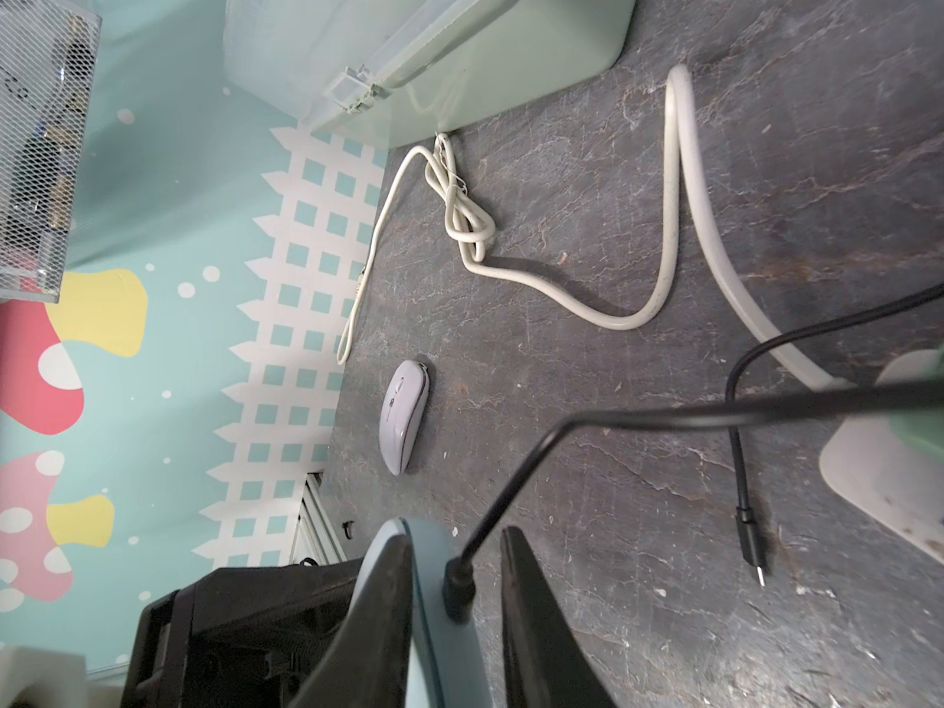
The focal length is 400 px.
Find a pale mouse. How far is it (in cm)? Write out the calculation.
Pixel: (403, 418)
Opposite edges: (385, 465), (417, 361)
Span in the image = √((417 − 385)² + (465 − 361)²) = 109 px
Actual span ≈ 11.1 cm
Depth = focal length × actual span / span in the image = 400 × 11.1 / 109 = 40.7 cm
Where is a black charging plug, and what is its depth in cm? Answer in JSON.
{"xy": [459, 587], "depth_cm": 9.5}
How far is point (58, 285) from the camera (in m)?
0.378
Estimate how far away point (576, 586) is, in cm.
23.2
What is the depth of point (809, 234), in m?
0.166
